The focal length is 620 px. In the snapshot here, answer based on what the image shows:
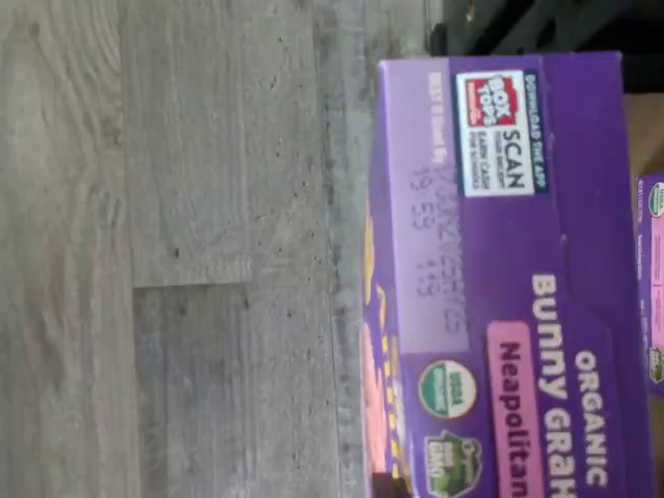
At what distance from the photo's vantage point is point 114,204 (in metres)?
0.452

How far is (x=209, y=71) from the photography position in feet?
1.515

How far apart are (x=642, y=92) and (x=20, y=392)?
1.520ft

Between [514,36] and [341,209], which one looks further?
[341,209]

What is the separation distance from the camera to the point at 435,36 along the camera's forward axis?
0.465m

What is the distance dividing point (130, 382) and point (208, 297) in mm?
80

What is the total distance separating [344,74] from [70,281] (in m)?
0.251

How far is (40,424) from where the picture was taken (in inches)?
17.33

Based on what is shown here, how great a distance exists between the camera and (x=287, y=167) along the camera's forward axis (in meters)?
0.465

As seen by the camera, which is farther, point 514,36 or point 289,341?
point 289,341

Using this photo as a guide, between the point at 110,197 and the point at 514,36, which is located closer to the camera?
the point at 514,36

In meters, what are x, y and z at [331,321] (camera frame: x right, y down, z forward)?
(-0.007, 0.045, 0.463)

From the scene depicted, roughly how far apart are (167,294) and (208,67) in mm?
168

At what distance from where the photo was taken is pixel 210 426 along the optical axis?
451mm

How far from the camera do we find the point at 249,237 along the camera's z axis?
46.0cm

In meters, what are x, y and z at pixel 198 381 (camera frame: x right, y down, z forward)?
(-0.103, 0.087, 0.452)

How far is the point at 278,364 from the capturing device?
0.458 m

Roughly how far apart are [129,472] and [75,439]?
0.145ft

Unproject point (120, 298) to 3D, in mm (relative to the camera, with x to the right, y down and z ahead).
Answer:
(-157, 27, 449)

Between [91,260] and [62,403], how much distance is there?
0.101 meters

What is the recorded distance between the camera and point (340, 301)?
0.465m
